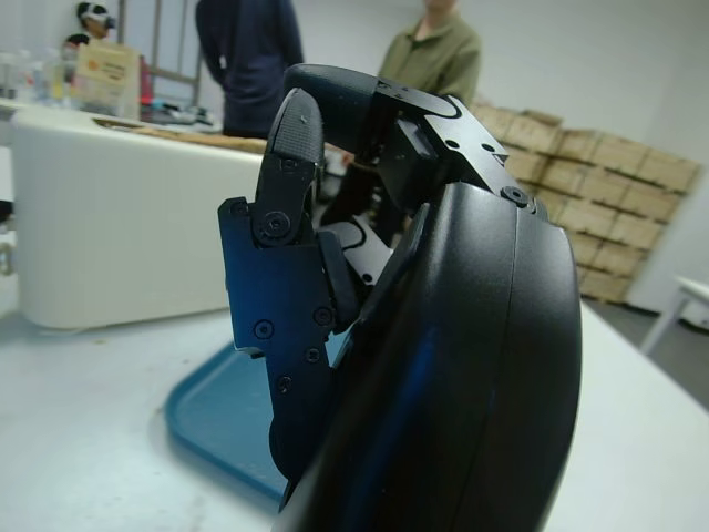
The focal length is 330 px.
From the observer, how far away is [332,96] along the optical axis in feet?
0.347

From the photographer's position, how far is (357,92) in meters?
0.105
